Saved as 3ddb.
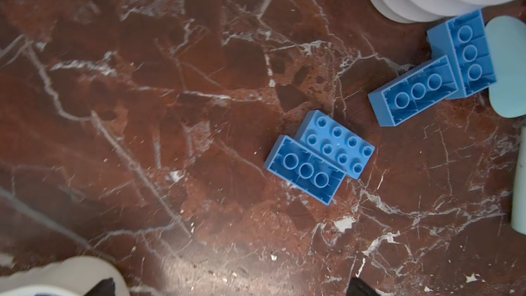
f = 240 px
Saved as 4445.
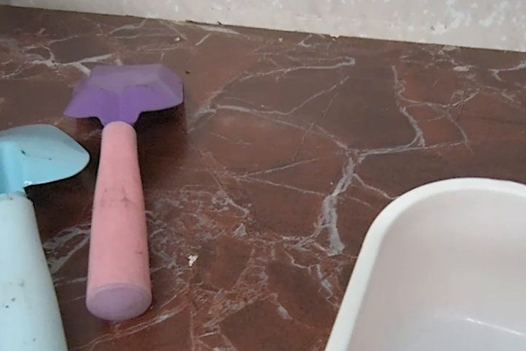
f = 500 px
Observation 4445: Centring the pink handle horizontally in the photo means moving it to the right.
